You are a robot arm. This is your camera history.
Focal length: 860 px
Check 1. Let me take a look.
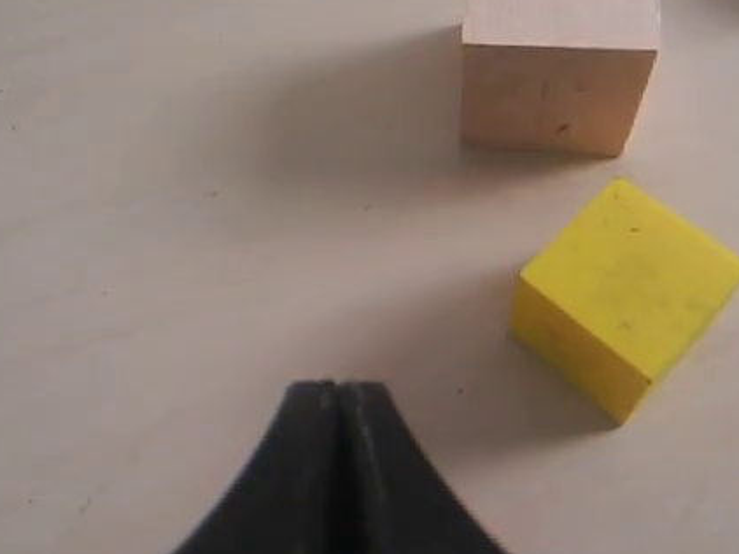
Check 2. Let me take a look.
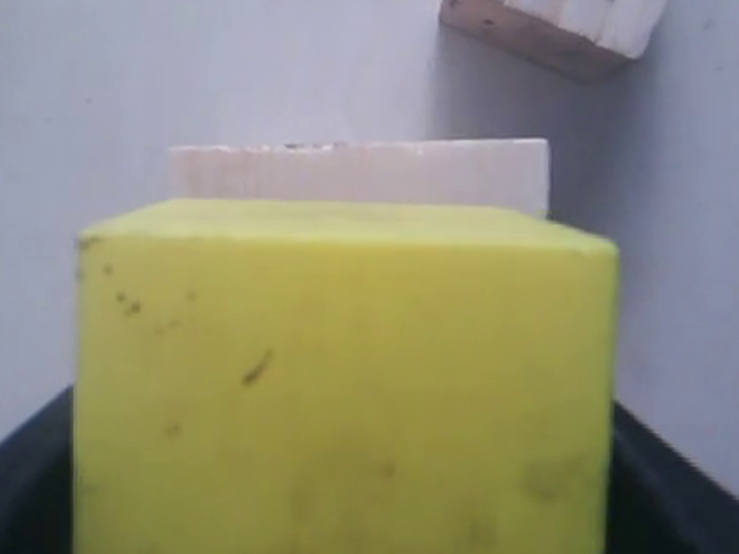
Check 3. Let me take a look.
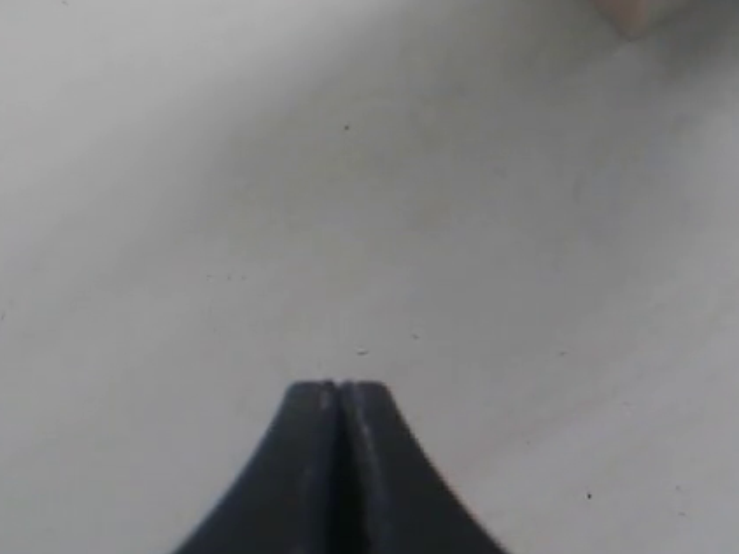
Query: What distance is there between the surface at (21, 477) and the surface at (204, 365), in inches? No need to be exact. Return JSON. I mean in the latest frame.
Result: {"result_in": 3}
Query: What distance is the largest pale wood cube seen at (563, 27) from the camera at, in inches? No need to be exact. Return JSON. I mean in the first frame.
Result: {"result_in": 14}
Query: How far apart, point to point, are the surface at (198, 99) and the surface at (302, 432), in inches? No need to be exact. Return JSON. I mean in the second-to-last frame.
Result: {"result_in": 7}
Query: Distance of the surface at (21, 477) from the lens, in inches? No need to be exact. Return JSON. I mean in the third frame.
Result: {"result_in": 13}
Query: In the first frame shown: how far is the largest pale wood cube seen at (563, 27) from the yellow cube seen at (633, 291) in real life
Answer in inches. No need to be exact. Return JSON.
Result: {"result_in": 5}
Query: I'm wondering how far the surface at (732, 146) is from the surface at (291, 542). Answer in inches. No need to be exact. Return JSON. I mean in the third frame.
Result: {"result_in": 12}
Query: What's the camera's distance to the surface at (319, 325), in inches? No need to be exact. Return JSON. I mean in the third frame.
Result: {"result_in": 13}
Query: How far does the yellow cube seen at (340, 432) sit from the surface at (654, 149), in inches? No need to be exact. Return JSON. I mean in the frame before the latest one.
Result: {"result_in": 8}
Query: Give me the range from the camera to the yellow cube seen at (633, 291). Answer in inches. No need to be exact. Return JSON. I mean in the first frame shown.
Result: {"result_in": 12}
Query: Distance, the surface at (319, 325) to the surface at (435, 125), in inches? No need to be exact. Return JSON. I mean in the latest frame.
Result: {"result_in": 4}
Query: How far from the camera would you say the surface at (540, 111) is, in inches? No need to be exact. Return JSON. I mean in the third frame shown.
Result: {"result_in": 14}
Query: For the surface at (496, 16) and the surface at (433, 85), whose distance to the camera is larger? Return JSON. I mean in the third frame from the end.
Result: {"result": "surface at (433, 85)"}
